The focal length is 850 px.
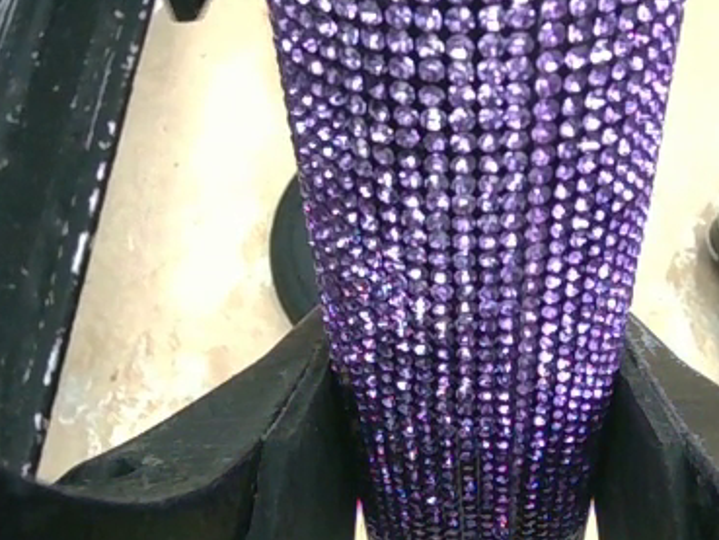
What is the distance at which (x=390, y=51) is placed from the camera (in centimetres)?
6.8

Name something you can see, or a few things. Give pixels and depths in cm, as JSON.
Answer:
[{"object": "purple mic", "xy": [484, 119], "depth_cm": 7.0}]

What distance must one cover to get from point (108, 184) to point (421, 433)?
0.31 meters

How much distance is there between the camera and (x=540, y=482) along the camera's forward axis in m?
0.11

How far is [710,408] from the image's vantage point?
0.09 meters

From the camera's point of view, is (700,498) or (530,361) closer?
(700,498)

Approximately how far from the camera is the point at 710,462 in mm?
73

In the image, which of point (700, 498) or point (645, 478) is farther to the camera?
point (645, 478)

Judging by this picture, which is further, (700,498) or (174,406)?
(174,406)

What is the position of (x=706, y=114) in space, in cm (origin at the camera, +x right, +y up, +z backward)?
(15.9, 7.1, -36.8)

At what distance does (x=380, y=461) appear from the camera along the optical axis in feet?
0.36

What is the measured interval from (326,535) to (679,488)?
0.138 ft

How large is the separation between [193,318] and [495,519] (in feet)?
0.87

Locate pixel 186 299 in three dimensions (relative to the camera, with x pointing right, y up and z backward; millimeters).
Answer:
(-70, -11, -365)

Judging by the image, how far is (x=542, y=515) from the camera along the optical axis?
0.11 m

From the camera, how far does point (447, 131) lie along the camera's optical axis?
0.233 ft

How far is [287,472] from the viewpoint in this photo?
0.08 metres

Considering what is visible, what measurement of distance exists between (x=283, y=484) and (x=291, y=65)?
3.7 cm
